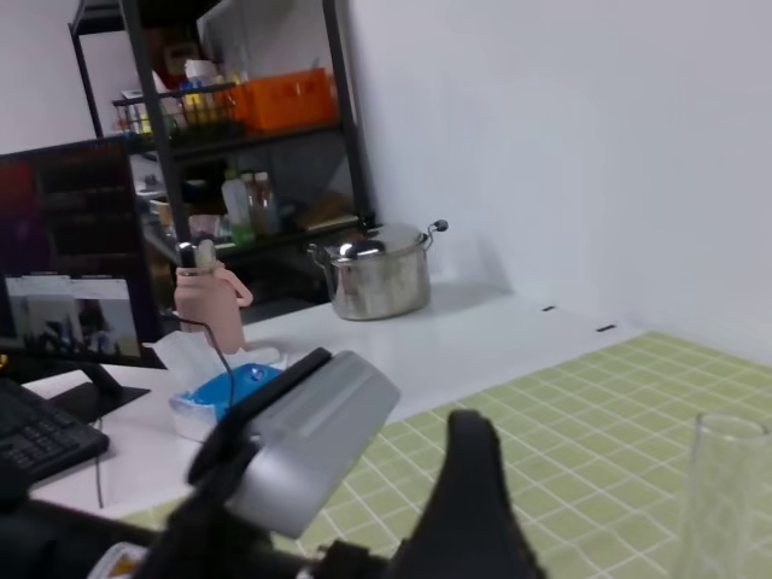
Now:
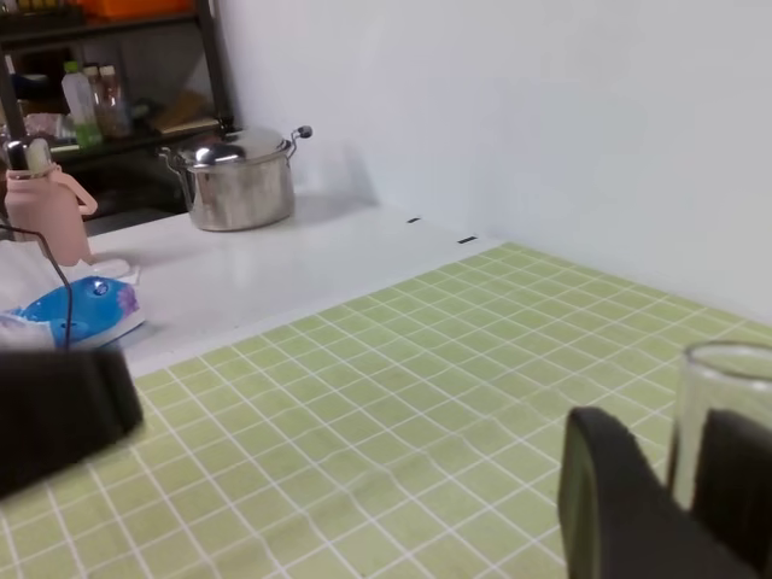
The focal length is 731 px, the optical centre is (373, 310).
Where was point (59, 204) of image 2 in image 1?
[221, 297]
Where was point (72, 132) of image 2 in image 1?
[229, 231]
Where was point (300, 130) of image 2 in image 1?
[437, 224]
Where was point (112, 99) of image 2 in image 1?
[265, 201]
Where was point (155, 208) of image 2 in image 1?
[299, 298]
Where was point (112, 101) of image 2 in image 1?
[265, 203]
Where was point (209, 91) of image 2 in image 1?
[350, 191]
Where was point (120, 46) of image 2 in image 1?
[270, 154]
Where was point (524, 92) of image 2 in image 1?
[663, 183]
